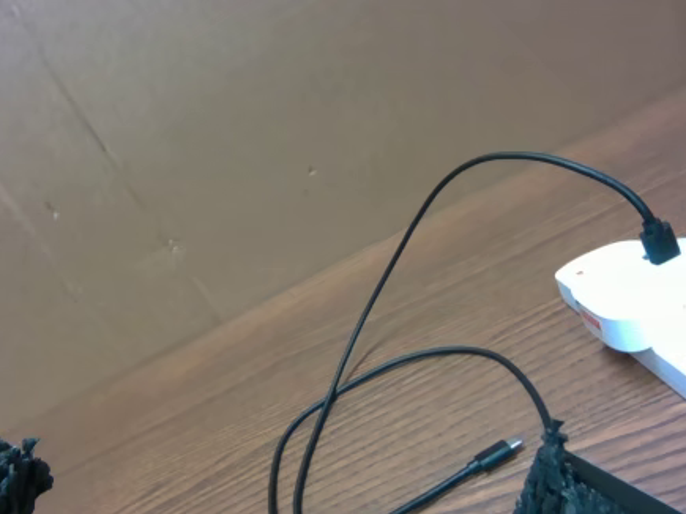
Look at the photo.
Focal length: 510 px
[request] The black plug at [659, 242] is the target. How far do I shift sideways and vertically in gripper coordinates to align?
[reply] right 19.9cm / down 2.1cm
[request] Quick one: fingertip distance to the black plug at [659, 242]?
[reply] about 27.1cm
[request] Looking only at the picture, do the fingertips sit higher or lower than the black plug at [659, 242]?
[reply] lower
